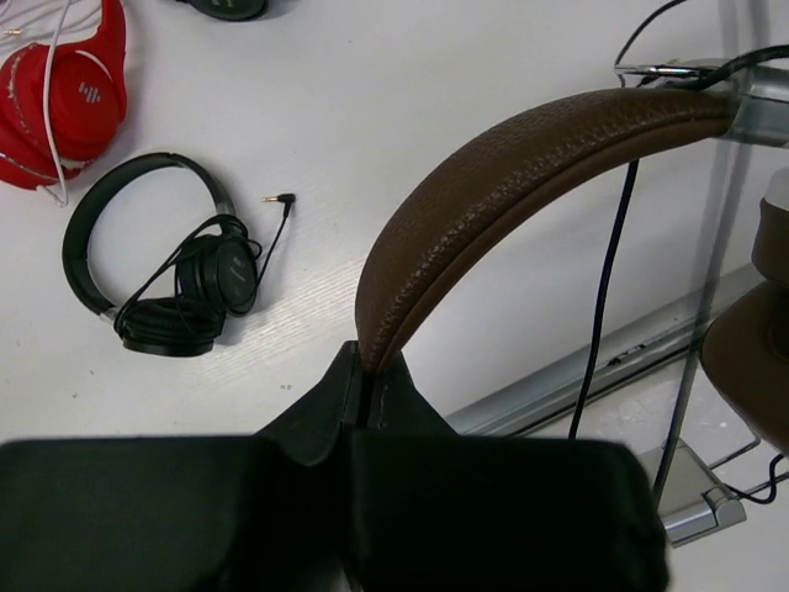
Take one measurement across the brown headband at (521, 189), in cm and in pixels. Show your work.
Real span ~ 8.4 cm
Edge pixels: (356, 304), (666, 89)
Span in pixels = sqrt((666 - 356)**2 + (304 - 89)**2) = 377 px
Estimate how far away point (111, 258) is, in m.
0.418
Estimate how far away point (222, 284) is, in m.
0.355
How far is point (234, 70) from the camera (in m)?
0.413
